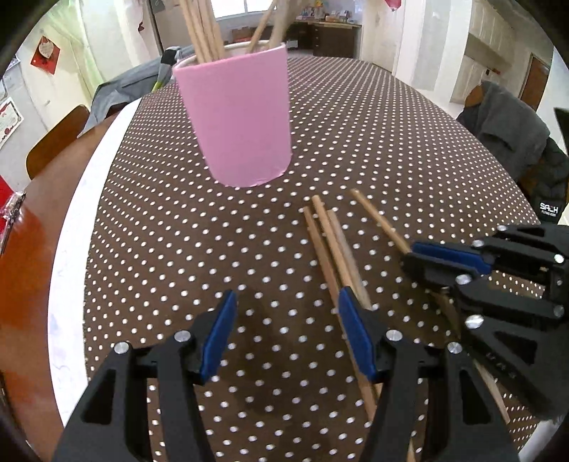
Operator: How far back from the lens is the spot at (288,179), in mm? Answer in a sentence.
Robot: In camera coordinates, the spot at (288,179) has a depth of 190 millimetres.
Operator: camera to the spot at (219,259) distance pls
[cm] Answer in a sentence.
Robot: Relative to the camera, the spot at (219,259) sits at a depth of 15.4 centimetres.
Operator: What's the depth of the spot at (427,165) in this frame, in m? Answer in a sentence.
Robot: The distance between the lens and the spot at (427,165) is 0.199 metres.
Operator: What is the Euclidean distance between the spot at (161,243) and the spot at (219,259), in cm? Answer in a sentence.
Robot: The distance of the spot at (161,243) from the spot at (219,259) is about 5.7 centimetres.
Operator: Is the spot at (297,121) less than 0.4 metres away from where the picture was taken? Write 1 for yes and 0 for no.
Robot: 1
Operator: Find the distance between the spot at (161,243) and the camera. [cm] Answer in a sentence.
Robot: Seen from the camera, the spot at (161,243) lies at a depth of 16.1 centimetres.
